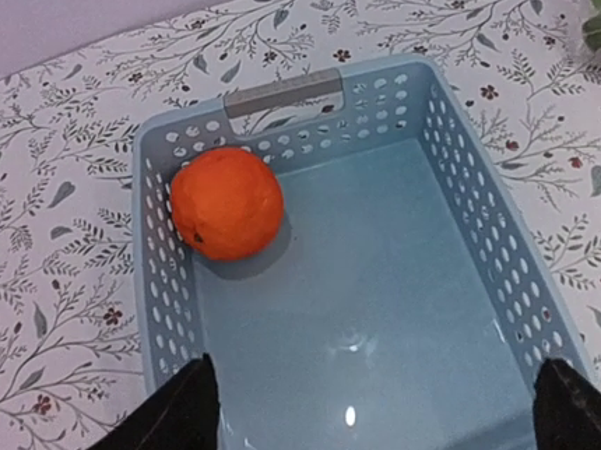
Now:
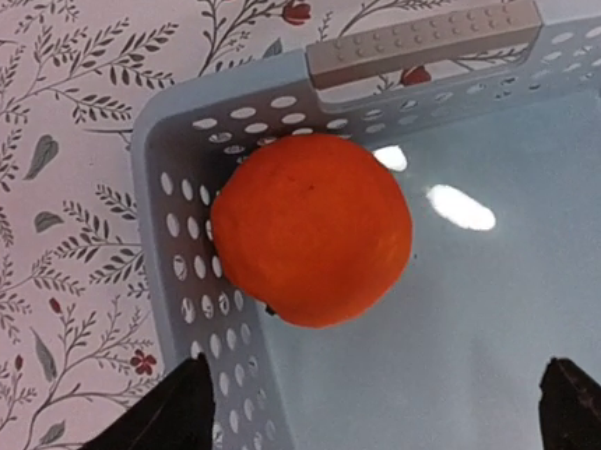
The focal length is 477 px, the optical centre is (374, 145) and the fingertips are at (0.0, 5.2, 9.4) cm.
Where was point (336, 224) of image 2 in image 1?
[238, 188]
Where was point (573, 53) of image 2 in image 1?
[375, 102]
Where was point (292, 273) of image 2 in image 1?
[213, 216]
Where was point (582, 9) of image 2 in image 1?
[365, 67]
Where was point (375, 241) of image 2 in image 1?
[260, 199]
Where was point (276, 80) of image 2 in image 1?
[208, 109]
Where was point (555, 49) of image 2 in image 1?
[360, 97]
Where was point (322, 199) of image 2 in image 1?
[229, 171]
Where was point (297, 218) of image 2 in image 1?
[216, 181]
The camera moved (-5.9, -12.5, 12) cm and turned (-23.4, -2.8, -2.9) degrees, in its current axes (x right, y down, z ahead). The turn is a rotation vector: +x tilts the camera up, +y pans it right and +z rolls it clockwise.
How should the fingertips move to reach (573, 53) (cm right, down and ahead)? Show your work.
Same point in image 1: (375, 102)
Lens distortion: large, but it mostly cancels out here
With the camera's turn undone = (375, 102) rotated by (23.4, 2.8, 2.9) degrees = (408, -114)
Parallax in y = -114 − 53 = -167 px
Pixels from centre = -114 − 145 = -259 px
Depth = (focal length × move down − pixels from centre × move ahead) ÷ parallax = (477 × (-12.5) − (-259) × 12) ÷ (-167) = (-5962.5 − (-3108)) ÷ (-167) = -2854.5 ÷ (-167) = 17.1 cm
Right of the camera ≈ 7.7 cm
Down from the camera ≈ -3.5 cm
From the fingertips = (right, down, depth) − fingertips = (7.7, -3.5, 17.1) − (0.0, 5.2, 9.4) = (7.7, -8.7, 7.7) cm
Between the fingers? no
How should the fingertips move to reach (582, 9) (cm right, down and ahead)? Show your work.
Same point in image 1: (365, 67)
Lens distortion: too large to triangulate
Depth by eye ≈ 15.0 cm
Right of the camera ≈ 7.2 cm
Down from the camera ≈ -4.7 cm
From the fingertips = (right, down, depth) − fingertips = (7.2, -4.7, 15.0) − (0.0, 5.2, 9.4) = (7.2, -9.9, 5.6) cm
Between the fingers? no
